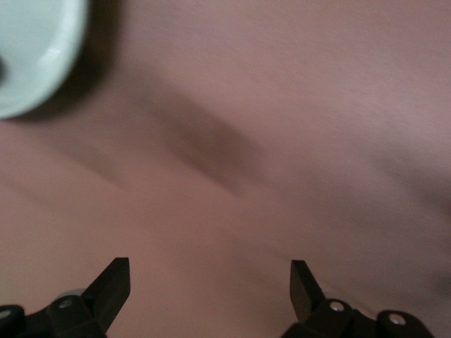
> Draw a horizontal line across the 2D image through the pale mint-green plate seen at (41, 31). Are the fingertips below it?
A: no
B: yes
B: yes
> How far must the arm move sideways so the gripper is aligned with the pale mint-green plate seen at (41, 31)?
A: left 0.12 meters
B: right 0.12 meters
A: left 0.12 meters
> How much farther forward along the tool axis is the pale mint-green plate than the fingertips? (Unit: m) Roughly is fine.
0.04 meters
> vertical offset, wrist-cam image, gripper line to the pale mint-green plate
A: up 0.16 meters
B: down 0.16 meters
A: up 0.16 meters
